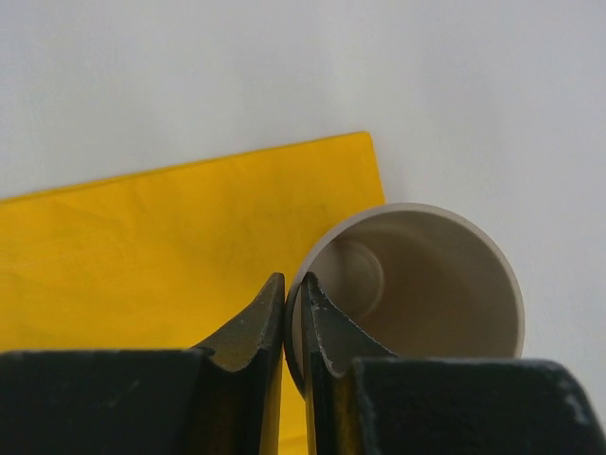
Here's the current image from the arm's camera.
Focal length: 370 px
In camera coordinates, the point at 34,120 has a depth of 23.7 cm.
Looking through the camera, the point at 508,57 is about 28.0 cm away.
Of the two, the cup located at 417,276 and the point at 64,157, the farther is the point at 64,157.
